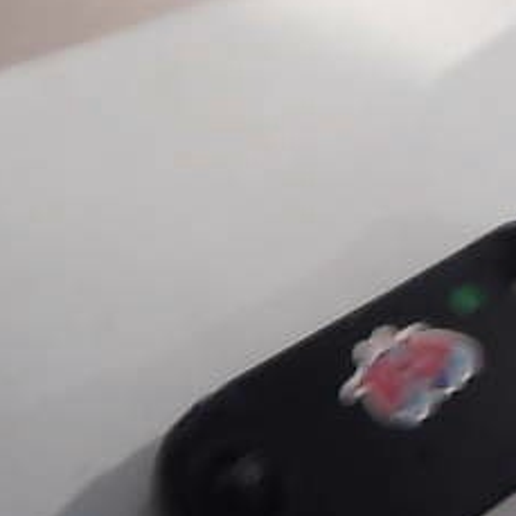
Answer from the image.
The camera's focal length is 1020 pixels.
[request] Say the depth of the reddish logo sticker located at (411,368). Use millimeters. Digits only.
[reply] 364
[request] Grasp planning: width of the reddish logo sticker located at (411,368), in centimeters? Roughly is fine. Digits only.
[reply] 4
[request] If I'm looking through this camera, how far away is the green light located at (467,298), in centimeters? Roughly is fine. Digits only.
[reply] 38
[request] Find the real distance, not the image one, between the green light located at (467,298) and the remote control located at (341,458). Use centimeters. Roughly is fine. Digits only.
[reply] 8
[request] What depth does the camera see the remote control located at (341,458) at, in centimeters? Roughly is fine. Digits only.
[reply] 34
